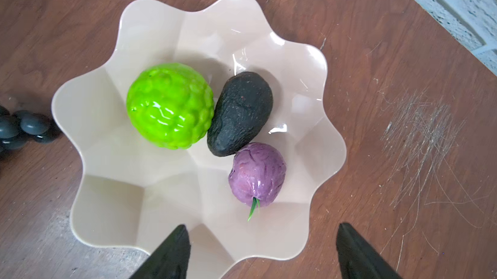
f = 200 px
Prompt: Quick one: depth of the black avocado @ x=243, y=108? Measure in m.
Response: The camera is 0.198 m from the black avocado @ x=243, y=108.

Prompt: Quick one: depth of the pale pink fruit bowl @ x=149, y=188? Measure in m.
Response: The camera is 0.204 m from the pale pink fruit bowl @ x=149, y=188.

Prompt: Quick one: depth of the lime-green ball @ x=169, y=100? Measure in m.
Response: The camera is 0.165 m from the lime-green ball @ x=169, y=100.

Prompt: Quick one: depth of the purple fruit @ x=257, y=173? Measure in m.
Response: The camera is 0.184 m from the purple fruit @ x=257, y=173.

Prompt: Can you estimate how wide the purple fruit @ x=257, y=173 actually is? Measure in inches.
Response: That'd be about 2.2 in.

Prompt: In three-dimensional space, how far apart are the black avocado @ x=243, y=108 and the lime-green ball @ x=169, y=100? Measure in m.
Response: It comes to 0.066 m.

